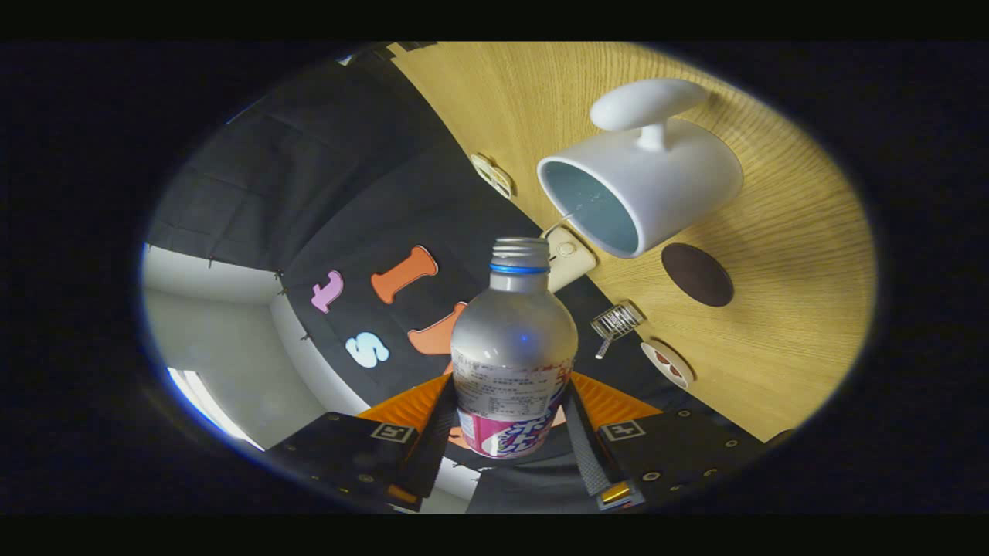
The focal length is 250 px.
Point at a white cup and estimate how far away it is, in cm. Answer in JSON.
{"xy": [657, 171], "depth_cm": 7.8}
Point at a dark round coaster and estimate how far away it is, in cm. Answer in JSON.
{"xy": [695, 271], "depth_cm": 19.6}
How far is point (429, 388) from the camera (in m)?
0.118
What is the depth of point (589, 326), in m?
0.827
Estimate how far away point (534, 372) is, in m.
0.099
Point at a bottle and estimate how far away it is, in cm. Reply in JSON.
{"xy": [513, 340], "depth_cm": 9.9}
